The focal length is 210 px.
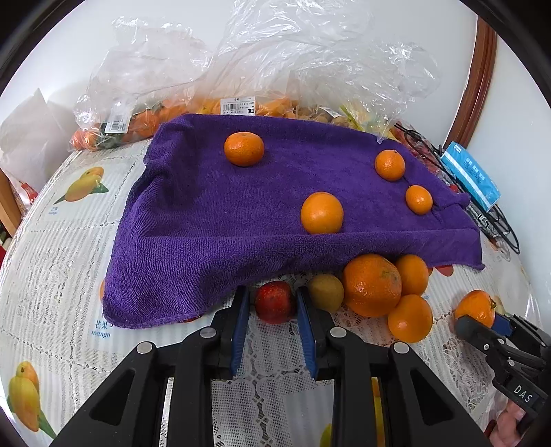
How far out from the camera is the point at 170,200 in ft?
0.45

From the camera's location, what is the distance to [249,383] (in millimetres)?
94

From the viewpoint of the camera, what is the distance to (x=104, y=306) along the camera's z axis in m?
0.10

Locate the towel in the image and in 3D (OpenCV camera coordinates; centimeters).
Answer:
(213, 220), at (-4.4, -1.4, 15.6)

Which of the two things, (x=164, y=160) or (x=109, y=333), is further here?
(x=164, y=160)

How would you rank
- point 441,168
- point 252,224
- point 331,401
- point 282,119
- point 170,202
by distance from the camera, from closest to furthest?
1. point 331,401
2. point 170,202
3. point 252,224
4. point 282,119
5. point 441,168

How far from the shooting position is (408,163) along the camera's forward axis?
257mm

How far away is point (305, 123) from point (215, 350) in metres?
0.28

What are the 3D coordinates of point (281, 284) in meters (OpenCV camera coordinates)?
(0.006, 0.025, 0.117)

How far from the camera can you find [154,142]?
0.16 m

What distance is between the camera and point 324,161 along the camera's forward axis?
246mm

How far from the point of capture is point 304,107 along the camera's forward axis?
0.30 meters

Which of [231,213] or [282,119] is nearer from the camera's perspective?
[231,213]

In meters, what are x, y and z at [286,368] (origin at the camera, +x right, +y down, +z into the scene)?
(0.008, 0.072, 0.102)

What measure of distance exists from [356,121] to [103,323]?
1.296 feet

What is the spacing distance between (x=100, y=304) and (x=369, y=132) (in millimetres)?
383

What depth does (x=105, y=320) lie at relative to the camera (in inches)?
3.83

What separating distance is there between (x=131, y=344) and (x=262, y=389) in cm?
8.0
